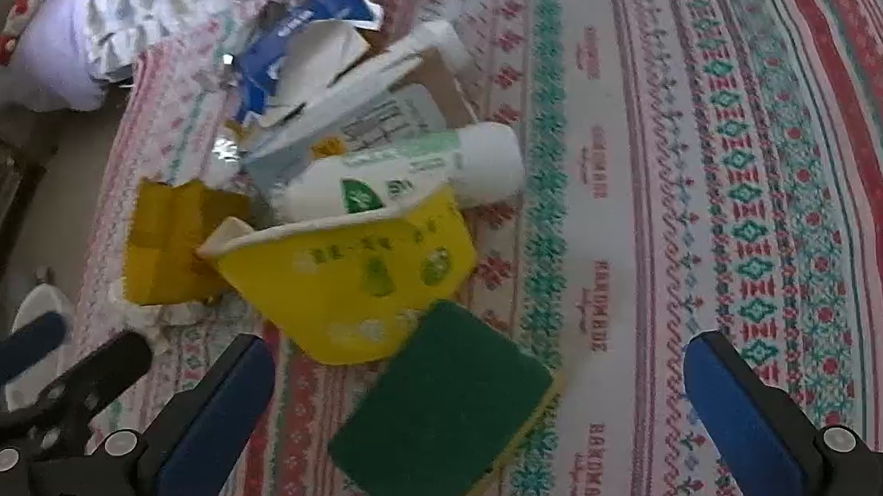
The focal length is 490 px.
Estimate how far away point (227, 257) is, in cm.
20.3
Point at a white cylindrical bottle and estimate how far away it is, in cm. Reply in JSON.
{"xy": [480, 160], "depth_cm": 21.7}
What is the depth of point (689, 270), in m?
0.196
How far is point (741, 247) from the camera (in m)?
0.192
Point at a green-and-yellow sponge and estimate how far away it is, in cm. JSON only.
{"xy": [459, 397], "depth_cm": 17.7}
